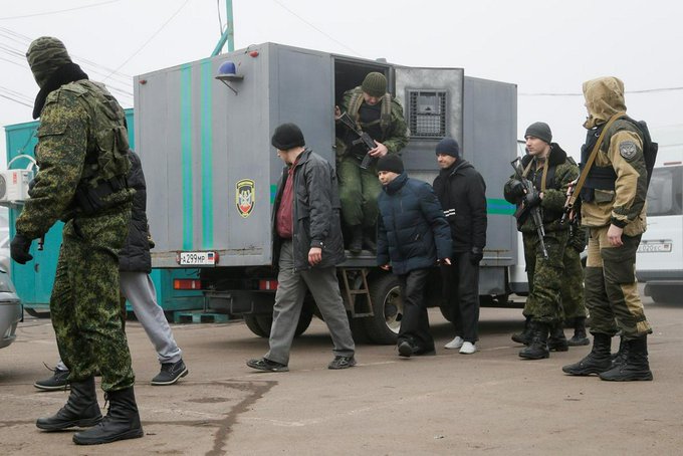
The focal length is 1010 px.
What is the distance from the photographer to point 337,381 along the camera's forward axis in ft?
23.3

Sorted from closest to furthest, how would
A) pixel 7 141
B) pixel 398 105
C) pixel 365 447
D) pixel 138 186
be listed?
pixel 365 447 < pixel 138 186 < pixel 398 105 < pixel 7 141

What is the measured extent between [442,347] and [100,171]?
5.53 meters

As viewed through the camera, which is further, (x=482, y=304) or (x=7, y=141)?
(x=7, y=141)

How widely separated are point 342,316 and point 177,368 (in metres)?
1.45

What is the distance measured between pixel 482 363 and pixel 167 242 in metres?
3.64

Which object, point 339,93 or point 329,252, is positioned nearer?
point 329,252

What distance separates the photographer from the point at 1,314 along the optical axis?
7.53m

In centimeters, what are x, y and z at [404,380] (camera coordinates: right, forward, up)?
(44, 709, -107)

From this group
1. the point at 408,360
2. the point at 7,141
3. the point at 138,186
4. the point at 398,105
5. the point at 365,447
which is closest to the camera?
the point at 365,447

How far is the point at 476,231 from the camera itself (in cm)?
892

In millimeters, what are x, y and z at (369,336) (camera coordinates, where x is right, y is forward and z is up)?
(274, 10023, -1080)

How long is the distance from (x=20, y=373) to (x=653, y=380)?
4.83m

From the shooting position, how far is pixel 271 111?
909 cm

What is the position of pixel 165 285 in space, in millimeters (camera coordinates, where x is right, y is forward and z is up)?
(-2371, 13609, -777)

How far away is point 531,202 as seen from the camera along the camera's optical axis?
8.62 m

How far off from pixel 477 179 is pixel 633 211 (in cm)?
256

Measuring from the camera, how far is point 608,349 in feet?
23.4

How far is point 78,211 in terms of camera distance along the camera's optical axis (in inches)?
193

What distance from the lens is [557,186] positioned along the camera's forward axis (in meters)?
8.83

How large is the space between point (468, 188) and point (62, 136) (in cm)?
492

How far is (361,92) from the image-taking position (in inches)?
392

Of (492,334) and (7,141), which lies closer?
(492,334)
